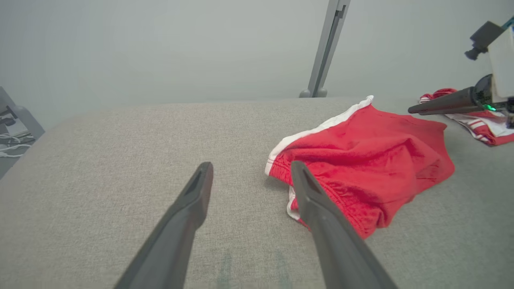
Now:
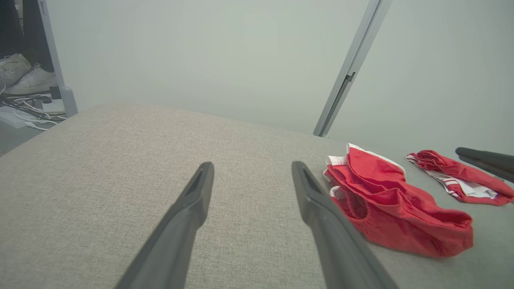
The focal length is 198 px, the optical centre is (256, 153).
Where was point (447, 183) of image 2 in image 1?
[473, 126]
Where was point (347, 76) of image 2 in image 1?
[336, 12]
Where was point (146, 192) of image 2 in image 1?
[131, 251]
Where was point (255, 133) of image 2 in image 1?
[244, 116]
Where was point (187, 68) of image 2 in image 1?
[143, 47]
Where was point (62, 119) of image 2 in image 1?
[33, 139]
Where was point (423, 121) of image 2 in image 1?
[427, 47]
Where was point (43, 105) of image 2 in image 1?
[8, 128]
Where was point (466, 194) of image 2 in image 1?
[496, 135]
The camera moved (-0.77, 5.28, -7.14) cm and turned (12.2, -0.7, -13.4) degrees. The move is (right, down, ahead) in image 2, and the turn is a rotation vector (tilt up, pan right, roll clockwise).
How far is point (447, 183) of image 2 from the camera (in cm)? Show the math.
Same point in image 1: (473, 126)
Lens distortion: too large to triangulate
Depth by eye ≈ 40.5 cm
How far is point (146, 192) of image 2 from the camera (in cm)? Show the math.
Same point in image 1: (131, 251)
Lens distortion: small
Without the rotation = (131, 251) rotated by (-12.2, 0.7, 13.4) degrees = (92, 271)
Shift in y = 271 − 192 = 79 px
Pixels from centre = 271 − 153 = 118 px
Depth = (focal length × move down − pixels from centre × move ahead) / shift = (198 × 5.28 − 118 × (-7.14)) / 79 = (1045.44 − (-842.52)) / 79 = 1887.96 / 79 = 23.9 cm
